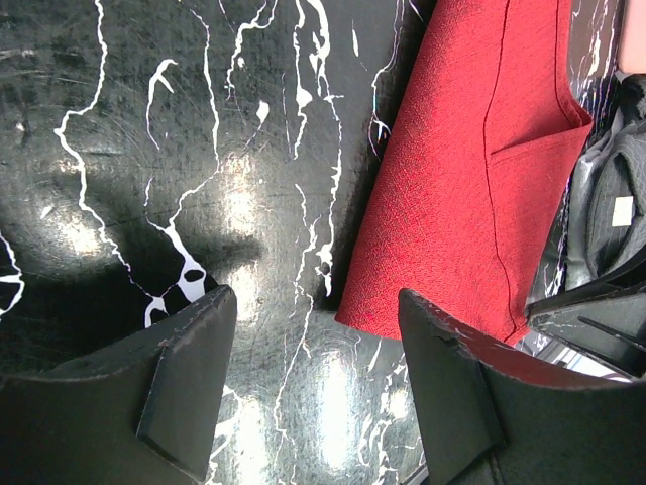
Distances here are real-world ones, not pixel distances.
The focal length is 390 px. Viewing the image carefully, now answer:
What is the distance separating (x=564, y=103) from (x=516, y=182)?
88 millimetres

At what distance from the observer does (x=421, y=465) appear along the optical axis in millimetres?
314

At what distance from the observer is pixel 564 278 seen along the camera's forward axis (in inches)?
20.07

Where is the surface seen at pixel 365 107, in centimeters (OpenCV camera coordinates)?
(2.0, -6.6, 18.6)

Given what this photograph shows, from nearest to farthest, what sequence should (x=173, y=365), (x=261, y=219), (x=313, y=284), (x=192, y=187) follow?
(x=173, y=365) → (x=192, y=187) → (x=261, y=219) → (x=313, y=284)

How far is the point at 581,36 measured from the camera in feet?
1.236

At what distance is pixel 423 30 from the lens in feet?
0.676

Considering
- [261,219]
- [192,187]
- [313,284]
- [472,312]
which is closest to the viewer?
[192,187]

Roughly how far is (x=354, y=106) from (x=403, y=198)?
4.9cm

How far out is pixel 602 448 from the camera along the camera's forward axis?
51mm

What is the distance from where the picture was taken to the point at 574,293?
1.033 ft

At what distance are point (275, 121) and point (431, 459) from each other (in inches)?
4.96

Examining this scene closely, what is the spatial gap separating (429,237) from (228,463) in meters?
0.147

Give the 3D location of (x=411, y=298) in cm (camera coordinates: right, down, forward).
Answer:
(3.0, 1.8, 13.6)

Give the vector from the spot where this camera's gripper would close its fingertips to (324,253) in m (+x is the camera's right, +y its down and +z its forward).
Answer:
(0.002, -0.016, 0.038)

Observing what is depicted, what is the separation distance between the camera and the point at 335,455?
227 millimetres

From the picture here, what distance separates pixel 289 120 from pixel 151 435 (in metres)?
0.121

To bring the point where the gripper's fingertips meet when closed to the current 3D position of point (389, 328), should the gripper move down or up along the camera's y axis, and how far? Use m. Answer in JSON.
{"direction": "down", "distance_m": 0.022}

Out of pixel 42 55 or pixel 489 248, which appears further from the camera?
pixel 489 248

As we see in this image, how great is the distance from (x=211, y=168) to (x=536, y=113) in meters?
0.274

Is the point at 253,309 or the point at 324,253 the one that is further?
the point at 324,253

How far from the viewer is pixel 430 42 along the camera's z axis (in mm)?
193

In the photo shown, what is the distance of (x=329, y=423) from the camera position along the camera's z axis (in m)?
0.217

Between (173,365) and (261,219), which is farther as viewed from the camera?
(261,219)

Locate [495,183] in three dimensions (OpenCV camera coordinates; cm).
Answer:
(12.4, -4.6, 28.5)

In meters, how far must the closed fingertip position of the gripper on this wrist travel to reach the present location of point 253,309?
0.032

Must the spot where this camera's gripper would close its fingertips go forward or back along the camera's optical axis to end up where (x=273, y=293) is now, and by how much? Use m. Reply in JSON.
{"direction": "forward", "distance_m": 0.020}
